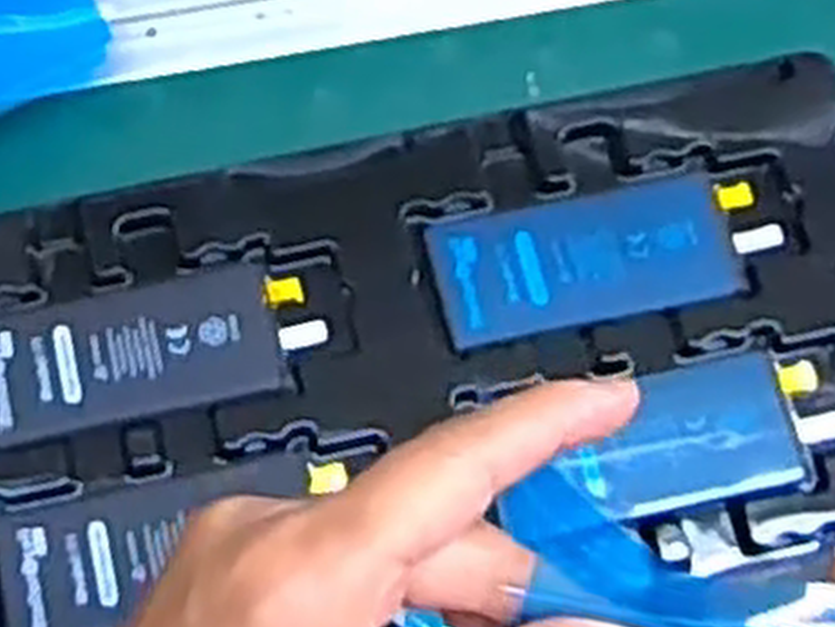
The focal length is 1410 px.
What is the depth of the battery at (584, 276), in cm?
46.3
